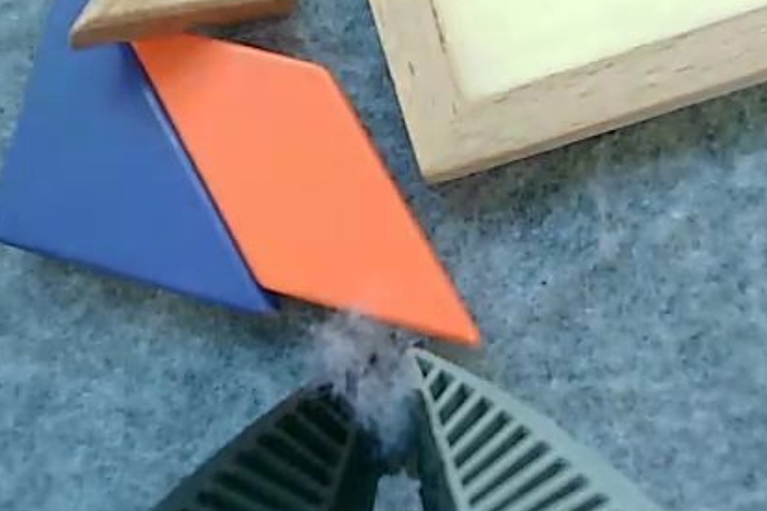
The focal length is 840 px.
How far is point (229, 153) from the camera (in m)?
0.128
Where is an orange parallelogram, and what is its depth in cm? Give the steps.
Location: (290, 166)
Edges: (233, 234), (376, 152)
Size in pixels = sqrt((376 - 233)^2 + (234 - 152)^2) = 165 px
True size: about 2.5 cm
Distance from the camera = focal length * true size / size in pixels = 840 * 2.5 / 165 = 12.7 cm
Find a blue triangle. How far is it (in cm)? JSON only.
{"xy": [101, 192], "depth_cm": 12.9}
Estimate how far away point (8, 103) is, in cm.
14.2
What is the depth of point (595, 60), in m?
0.131
